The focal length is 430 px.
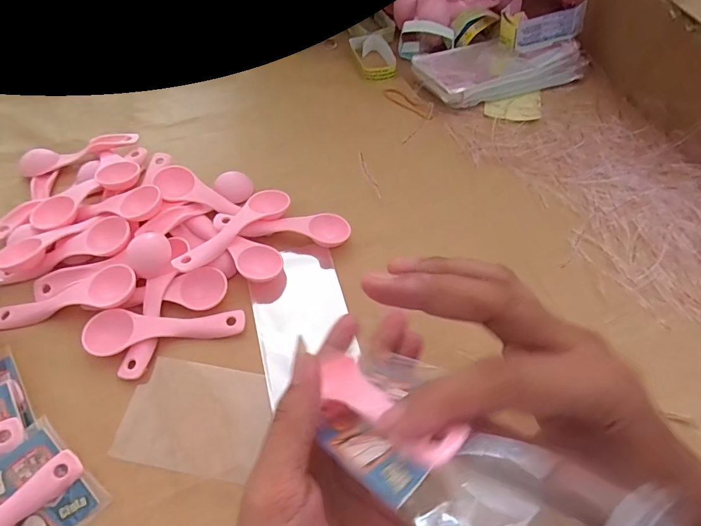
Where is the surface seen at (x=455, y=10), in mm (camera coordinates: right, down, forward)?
(126, -302, 516)

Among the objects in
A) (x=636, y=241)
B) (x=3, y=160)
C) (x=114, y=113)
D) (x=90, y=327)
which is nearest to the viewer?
(x=90, y=327)

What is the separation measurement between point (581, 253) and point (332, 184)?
231 mm

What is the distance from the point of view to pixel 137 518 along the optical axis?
0.261m

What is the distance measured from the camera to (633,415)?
0.166 metres

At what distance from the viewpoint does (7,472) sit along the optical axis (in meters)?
0.261

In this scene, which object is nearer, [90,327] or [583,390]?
[583,390]

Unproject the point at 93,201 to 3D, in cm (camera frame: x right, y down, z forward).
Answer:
(-22.6, -5.4, 38.0)

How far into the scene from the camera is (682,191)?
40.6cm

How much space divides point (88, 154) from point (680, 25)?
0.584 meters

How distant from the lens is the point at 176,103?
47.8 cm

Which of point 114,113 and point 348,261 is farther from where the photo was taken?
point 114,113

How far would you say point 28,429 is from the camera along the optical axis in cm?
27.1

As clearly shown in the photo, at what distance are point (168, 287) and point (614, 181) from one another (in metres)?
0.416

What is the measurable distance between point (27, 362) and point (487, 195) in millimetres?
386

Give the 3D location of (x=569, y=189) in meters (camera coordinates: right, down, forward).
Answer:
(0.210, -0.070, 0.413)

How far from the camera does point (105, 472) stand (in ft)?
0.890

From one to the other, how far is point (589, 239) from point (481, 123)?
6.66 inches

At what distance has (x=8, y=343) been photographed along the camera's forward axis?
299 mm

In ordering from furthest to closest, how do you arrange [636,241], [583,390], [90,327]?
[636,241]
[90,327]
[583,390]

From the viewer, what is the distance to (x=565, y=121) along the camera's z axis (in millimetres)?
470

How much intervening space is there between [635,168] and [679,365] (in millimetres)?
203
